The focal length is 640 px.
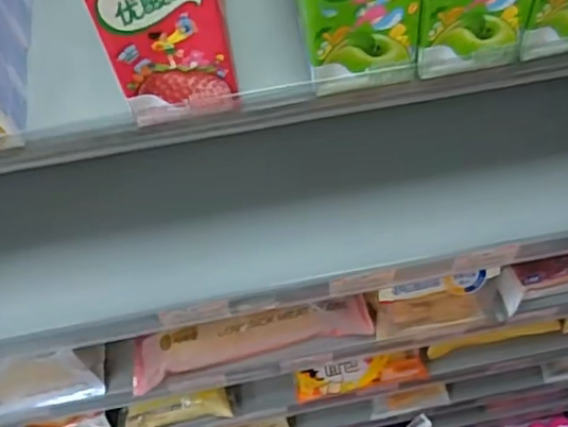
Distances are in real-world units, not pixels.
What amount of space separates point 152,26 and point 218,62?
0.136 feet

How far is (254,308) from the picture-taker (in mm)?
541

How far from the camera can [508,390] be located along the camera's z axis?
1.020m

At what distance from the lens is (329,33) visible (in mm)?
368

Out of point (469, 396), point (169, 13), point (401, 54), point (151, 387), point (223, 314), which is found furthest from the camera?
point (469, 396)

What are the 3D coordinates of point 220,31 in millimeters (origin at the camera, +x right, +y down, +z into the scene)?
(-34, -100, 361)

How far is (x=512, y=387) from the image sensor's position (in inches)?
40.24

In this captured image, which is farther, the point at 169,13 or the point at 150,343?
the point at 150,343

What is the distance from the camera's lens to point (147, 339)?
674 mm

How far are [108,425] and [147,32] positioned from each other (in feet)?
2.012

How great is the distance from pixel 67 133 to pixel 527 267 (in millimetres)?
471

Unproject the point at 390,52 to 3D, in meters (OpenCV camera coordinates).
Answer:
(0.064, -0.096, 0.383)

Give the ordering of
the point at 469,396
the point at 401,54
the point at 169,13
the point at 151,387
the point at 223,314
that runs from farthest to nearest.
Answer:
the point at 469,396 > the point at 151,387 > the point at 223,314 > the point at 401,54 > the point at 169,13

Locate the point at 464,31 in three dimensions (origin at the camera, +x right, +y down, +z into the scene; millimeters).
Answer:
(109, -109, 381)

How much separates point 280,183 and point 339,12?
0.390m

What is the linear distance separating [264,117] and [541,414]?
1.074 metres

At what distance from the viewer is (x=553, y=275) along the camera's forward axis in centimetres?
66.2

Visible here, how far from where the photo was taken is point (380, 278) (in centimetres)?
53.1

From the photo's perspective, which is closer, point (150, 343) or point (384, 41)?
point (384, 41)

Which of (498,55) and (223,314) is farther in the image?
(223,314)

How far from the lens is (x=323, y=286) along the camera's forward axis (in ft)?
1.737

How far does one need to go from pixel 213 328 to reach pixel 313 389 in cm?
23.3

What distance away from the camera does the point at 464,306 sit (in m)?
0.662
